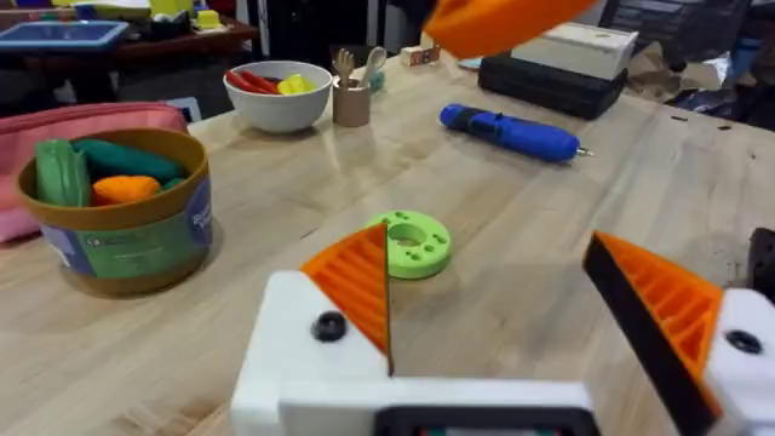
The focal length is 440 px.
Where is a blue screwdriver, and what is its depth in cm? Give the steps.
Pixel: (541, 141)
Edge pixels: (440, 116), (592, 154)
Apparent span = √((592 - 440)² + (154 - 116)²) = 157 px
Real span ≈ 23.1 cm
Distance = focal length × real span / apparent span = 440 × 23.1 / 157 = 64.7 cm
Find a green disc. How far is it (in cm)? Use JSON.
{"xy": [418, 235], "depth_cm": 45.0}
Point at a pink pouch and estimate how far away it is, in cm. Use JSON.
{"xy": [65, 122], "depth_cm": 44.8}
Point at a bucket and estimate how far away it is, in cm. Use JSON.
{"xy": [130, 246], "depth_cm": 34.0}
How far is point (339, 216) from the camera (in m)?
0.490
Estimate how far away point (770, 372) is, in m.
0.129
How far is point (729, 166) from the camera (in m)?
0.649
